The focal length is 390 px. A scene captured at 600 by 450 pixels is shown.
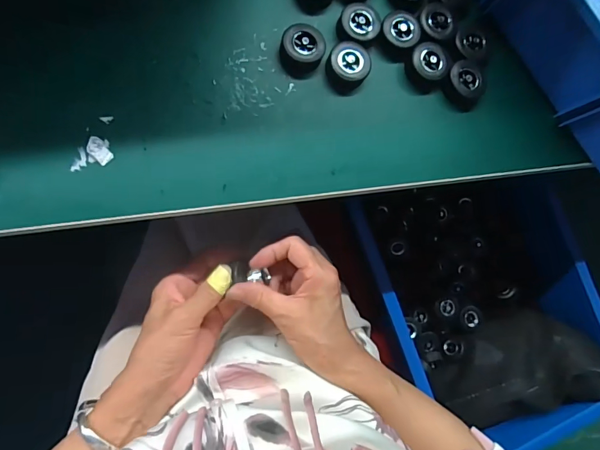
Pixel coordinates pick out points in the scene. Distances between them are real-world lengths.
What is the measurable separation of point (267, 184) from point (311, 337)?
0.140m

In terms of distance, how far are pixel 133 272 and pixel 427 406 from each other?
358 millimetres

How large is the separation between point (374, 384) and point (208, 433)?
0.148 metres

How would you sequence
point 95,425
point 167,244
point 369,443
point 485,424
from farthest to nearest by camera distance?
point 485,424 > point 167,244 > point 95,425 > point 369,443

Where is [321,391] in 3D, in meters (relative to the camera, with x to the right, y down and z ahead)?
(0.018, 0.146, 0.359)

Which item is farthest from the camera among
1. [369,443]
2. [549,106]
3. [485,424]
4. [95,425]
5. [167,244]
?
[485,424]

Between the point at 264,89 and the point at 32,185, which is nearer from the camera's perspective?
the point at 32,185

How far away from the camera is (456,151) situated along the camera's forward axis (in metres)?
0.366

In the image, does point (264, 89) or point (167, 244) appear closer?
point (264, 89)

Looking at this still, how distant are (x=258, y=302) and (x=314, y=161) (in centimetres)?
13.6

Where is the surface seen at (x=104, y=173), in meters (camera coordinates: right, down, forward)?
(-0.152, -0.040, 0.300)

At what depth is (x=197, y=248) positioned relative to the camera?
47.4 centimetres

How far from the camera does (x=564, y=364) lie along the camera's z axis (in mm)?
557

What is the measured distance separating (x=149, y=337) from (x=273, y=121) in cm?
21.2

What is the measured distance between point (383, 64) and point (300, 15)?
0.088 meters

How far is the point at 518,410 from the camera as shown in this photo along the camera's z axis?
555 millimetres

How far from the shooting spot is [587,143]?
0.367 metres

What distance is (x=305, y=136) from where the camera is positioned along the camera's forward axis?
33.3 centimetres

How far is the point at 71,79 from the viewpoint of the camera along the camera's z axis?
303 millimetres

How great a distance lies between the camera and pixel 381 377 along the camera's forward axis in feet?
1.207

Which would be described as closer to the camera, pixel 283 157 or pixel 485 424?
pixel 283 157

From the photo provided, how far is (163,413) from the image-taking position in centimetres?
34.5

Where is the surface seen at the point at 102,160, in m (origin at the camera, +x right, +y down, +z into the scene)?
(-0.154, -0.051, 0.300)
